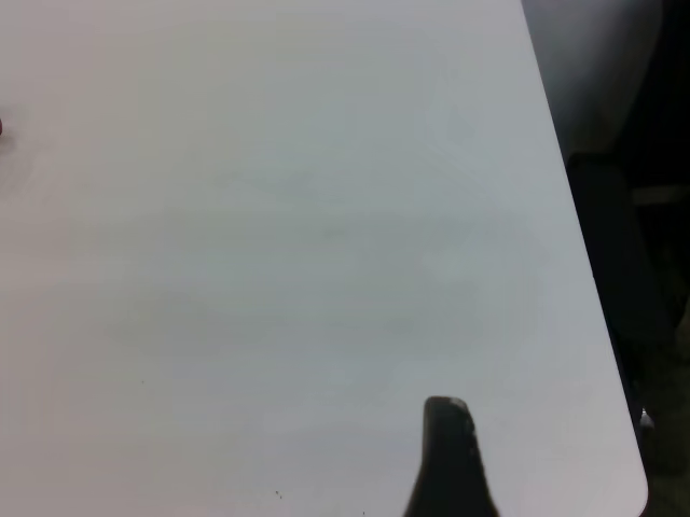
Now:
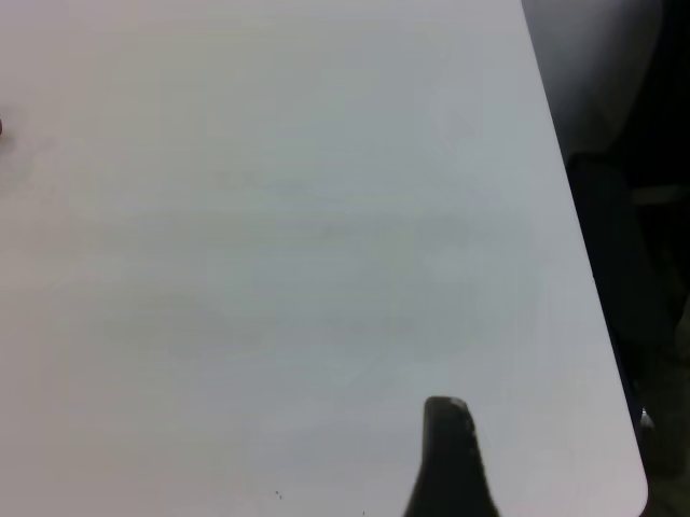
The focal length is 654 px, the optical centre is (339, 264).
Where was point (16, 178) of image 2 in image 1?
[16, 179]
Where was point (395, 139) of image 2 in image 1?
[394, 139]
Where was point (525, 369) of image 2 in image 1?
[525, 370]
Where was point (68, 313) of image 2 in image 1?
[68, 314]
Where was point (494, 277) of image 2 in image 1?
[493, 277]
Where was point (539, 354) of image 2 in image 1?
[539, 355]
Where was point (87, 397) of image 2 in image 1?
[87, 398]
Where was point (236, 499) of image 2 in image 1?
[236, 499]
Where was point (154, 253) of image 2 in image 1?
[154, 254]
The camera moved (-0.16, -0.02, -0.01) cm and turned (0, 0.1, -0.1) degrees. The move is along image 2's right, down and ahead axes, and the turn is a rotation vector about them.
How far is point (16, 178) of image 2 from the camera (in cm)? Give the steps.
In image 1: (16, 179)
Lens distortion: small
Corrected for the turn = (16, 179) rotated by (0, -0.1, 0.1) degrees = (15, 178)
Disparity in x = 15 - 16 = -1 px, too small to triangulate
Estimated depth: about 56.9 cm
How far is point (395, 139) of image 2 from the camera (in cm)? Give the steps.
In image 1: (394, 139)
Lens distortion: small
Corrected for the turn = (394, 139) rotated by (0, -0.1, 0.1) degrees = (393, 139)
Disparity in x = 393 - 395 = -2 px, too small to triangulate
Estimated depth: about 60.2 cm
